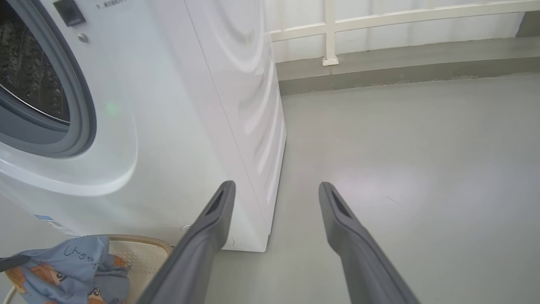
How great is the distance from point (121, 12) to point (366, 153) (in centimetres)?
59.9

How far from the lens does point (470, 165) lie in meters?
0.495

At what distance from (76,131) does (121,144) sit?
6.1cm

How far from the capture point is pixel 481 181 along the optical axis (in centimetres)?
45.7

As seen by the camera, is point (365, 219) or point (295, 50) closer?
point (365, 219)

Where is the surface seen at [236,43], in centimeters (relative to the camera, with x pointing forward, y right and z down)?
(29.8, -4.7, -15.5)

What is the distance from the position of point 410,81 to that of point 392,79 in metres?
0.072

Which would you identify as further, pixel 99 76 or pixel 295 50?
pixel 295 50

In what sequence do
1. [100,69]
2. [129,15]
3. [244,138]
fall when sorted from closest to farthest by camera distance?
[129,15], [100,69], [244,138]

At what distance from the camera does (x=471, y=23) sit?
2.770 ft

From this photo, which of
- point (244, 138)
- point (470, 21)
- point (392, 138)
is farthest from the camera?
point (470, 21)

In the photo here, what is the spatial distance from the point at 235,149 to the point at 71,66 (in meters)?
0.200

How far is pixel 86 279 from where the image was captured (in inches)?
12.05

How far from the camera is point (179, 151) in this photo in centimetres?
24.7

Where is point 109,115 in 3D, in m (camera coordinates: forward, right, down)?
(0.250, -0.194, -0.045)

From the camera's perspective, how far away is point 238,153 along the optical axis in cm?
29.7

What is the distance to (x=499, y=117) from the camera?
23.46 inches

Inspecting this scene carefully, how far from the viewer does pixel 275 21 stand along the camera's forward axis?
0.852m

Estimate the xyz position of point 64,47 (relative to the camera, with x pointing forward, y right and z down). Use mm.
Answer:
(199, -207, -106)

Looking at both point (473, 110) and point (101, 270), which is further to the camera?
point (473, 110)

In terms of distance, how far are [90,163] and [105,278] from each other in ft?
0.810

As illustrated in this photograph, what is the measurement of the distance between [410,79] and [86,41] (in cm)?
98.5

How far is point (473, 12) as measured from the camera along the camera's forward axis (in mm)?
736
